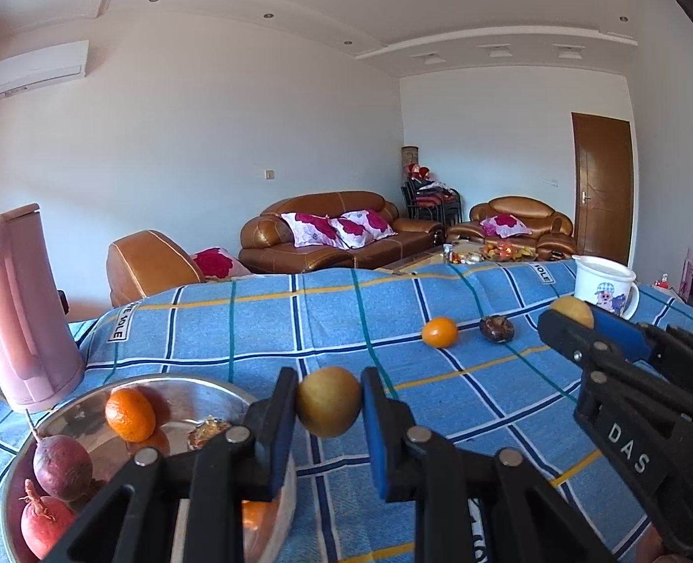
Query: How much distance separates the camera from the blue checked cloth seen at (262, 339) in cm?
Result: 33.2
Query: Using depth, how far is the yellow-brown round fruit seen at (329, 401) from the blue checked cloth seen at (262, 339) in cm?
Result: 25.0
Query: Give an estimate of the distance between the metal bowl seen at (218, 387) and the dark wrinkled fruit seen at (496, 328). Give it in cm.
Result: 29.9
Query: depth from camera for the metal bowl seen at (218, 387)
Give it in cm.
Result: 21.5
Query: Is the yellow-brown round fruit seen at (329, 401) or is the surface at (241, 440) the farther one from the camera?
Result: yellow-brown round fruit seen at (329, 401)
